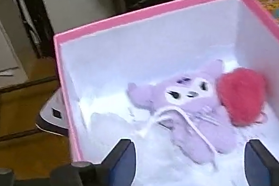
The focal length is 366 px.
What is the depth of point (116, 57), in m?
0.379
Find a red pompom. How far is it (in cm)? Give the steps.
Location: (241, 96)
Edges: (234, 69), (256, 121)
Size in pixels = √((256 - 234)² + (121 - 69)²) = 56 px
True size ≈ 5.9 cm
Distance = focal length · true size / size in pixels = 366 · 5.9 / 56 = 38.6 cm
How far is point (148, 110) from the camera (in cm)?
39.6
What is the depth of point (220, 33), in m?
0.411
